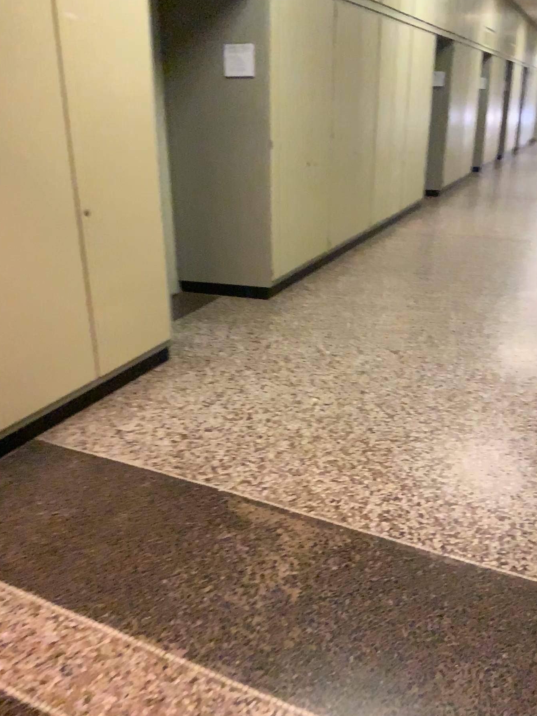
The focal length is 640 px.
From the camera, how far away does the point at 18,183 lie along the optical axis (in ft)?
8.32

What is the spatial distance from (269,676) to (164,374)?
6.84ft

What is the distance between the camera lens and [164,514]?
93.2 inches

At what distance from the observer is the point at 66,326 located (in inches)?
116

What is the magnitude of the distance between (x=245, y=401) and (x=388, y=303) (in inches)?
76.5

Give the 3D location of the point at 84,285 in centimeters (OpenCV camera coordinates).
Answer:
(-87, -34, 300)

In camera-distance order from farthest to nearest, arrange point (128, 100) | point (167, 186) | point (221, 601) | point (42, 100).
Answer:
1. point (167, 186)
2. point (128, 100)
3. point (42, 100)
4. point (221, 601)

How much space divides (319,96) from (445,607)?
398cm

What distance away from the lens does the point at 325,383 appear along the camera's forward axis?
345 centimetres

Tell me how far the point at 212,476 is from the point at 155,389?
903 mm

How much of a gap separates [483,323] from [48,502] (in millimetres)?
3074

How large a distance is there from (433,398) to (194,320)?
1.86 metres

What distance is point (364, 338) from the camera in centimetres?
409

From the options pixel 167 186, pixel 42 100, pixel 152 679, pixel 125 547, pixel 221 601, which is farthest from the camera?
pixel 167 186

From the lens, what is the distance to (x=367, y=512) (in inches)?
93.9

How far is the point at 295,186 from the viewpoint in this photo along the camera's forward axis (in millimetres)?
4788

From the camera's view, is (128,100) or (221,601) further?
(128,100)

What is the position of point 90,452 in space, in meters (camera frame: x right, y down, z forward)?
(-0.77, 0.41, 2.78)

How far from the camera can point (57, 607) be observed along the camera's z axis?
194 centimetres

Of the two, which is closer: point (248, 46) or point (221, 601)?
point (221, 601)

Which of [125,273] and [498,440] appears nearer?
[498,440]

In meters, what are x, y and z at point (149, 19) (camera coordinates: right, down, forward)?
(-0.58, -1.65, 3.07)

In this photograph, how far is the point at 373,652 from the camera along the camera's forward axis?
5.81ft
